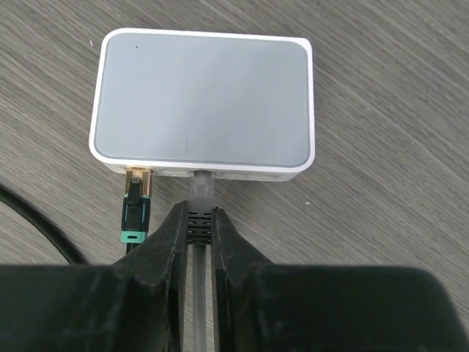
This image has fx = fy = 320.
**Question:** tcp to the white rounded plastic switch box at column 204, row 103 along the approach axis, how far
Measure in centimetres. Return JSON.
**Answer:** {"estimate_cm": 4}

